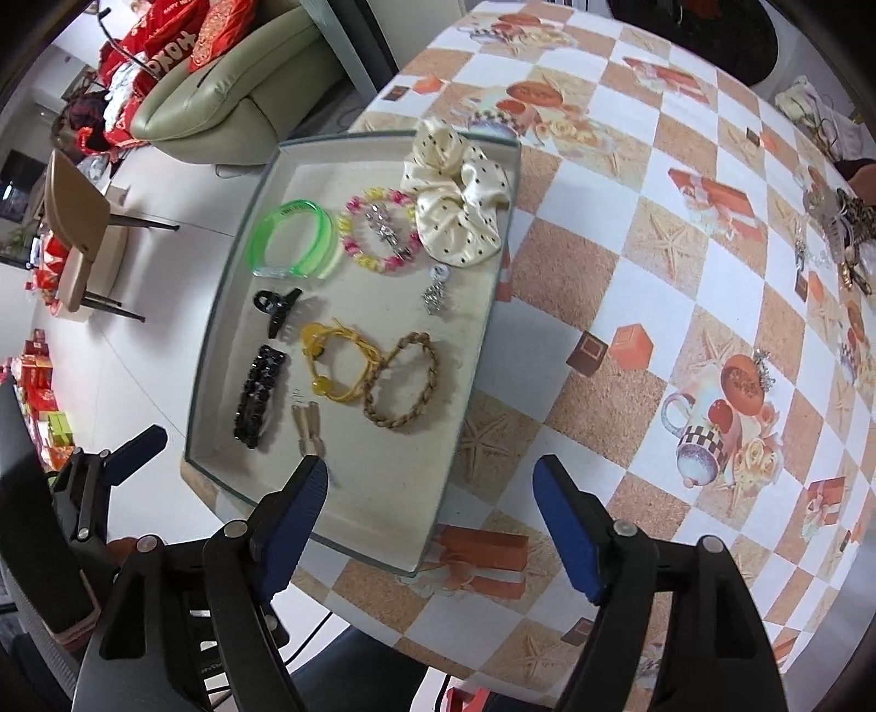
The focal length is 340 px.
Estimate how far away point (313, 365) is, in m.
0.226
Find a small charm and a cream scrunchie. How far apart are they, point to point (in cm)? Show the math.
Small charm: at (433, 297), depth ≈ 21.9 cm
Cream scrunchie: at (457, 226), depth ≈ 20.6 cm
Gap in the image plane ≈ 4.9 cm
Depth gap = 21.9 - 20.6 = 1.3 cm
Total distance = √(gap in the image plane² + depth gap²) = √(4.9² + 1.3²) = 5.1 cm
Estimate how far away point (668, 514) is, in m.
0.175
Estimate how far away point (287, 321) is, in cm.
24.3
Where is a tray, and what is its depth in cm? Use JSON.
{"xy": [387, 478], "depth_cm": 21.8}
